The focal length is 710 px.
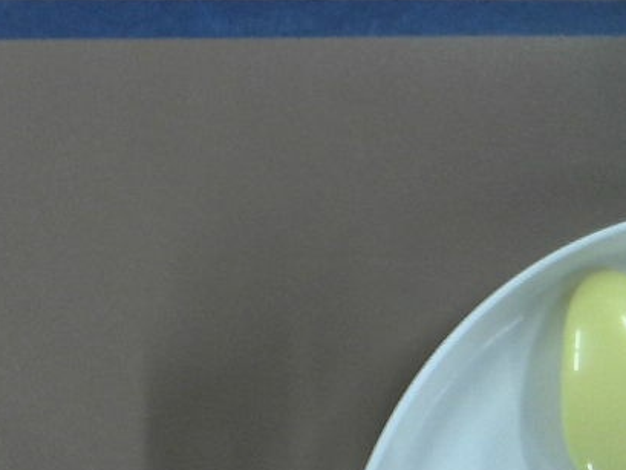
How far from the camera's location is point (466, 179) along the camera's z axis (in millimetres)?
178

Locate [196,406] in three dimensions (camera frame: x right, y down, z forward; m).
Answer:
(-0.027, 0.039, 0.163)

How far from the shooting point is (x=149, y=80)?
0.164 m

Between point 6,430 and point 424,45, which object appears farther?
point 424,45

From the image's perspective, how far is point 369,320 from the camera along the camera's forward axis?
0.172 meters

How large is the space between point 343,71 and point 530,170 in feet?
0.173

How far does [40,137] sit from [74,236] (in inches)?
0.96

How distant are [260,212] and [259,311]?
0.077 ft

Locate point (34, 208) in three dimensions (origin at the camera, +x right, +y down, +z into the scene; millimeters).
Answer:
(-63, -6, 157)

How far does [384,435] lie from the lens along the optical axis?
0.508 ft

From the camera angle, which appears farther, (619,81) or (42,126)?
(619,81)

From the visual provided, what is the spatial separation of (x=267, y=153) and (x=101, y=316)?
0.176ft

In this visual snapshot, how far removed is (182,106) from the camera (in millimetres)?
165

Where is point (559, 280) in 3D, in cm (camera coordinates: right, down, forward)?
(5.6, 1.0, 17.0)

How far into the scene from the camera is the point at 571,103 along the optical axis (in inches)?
7.27

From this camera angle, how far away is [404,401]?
15.5cm

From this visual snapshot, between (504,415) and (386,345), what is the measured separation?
0.031 m

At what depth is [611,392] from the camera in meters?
0.168

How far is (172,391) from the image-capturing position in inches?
6.38

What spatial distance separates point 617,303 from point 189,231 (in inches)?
3.93
